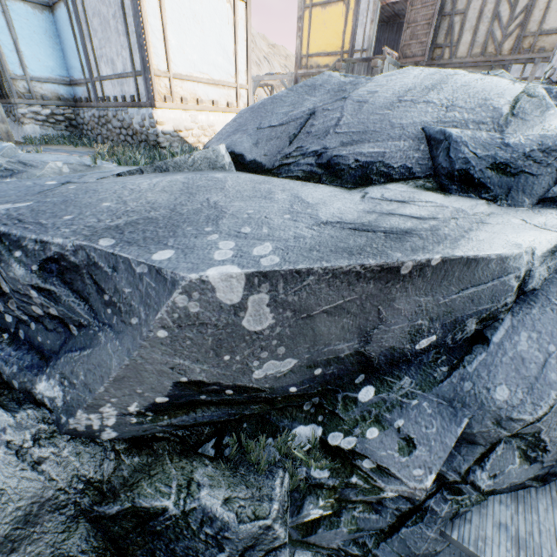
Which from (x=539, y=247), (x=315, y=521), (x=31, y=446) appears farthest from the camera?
(x=315, y=521)

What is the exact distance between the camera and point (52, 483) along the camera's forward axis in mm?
2277

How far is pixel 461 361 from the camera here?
8.78 feet

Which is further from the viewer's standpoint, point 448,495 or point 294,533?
point 294,533

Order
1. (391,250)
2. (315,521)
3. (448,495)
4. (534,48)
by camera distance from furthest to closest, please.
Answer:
(534,48), (315,521), (448,495), (391,250)

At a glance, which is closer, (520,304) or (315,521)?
(520,304)

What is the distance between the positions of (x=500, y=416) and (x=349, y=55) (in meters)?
14.6

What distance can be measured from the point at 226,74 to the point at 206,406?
7977 mm

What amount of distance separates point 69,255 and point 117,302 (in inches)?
17.6

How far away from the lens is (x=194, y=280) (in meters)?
1.71

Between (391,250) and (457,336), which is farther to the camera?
(457,336)

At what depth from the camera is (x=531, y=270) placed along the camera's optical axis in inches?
97.4

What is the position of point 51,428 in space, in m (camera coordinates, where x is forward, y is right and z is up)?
(2.31, -1.88, -1.24)

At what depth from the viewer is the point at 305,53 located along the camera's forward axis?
13203 millimetres

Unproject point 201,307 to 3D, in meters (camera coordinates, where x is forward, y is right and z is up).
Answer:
(1.85, -0.51, -0.19)

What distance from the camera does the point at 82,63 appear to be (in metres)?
7.73

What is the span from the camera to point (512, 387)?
2.53 metres

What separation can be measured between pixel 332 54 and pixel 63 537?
16.5 metres

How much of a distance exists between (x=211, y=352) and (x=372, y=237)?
1.54 meters

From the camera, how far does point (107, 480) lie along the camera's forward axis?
2.59 m

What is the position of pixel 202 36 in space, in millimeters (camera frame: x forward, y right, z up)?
(6465, -1768, 5626)

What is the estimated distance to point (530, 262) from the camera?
2.45 metres

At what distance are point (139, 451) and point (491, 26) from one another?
14923 millimetres
